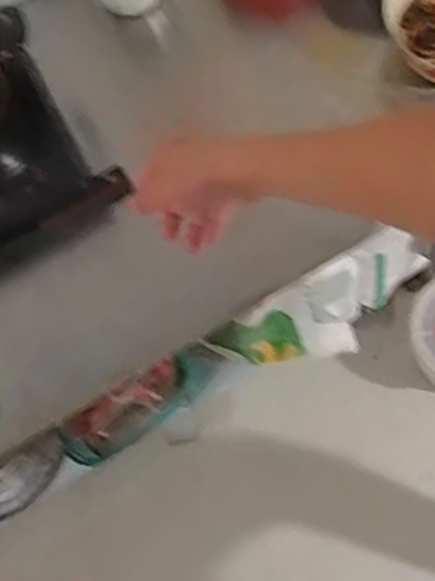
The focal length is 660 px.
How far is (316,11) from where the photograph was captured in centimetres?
94.3

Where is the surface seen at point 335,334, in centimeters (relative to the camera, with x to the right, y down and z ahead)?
(23.6, 8.1, 130.0)

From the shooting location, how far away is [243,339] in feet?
4.017

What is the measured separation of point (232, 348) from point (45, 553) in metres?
0.663

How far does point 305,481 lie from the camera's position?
5.513 ft

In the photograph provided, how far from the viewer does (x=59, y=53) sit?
103.7 centimetres

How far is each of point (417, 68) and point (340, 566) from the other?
3.308 feet

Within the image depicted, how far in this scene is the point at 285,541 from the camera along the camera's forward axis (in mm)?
1421

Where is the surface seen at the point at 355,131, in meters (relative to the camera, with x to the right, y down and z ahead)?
(0.086, -0.100, 0.392)

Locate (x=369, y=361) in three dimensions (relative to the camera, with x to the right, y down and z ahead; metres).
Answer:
(0.352, 0.157, 1.508)

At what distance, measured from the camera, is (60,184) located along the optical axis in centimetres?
81.5

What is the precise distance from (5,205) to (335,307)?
55.1 cm

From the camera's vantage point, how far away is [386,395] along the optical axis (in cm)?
143.9

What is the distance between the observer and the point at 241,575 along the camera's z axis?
1400 millimetres

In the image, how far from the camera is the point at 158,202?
52.2cm
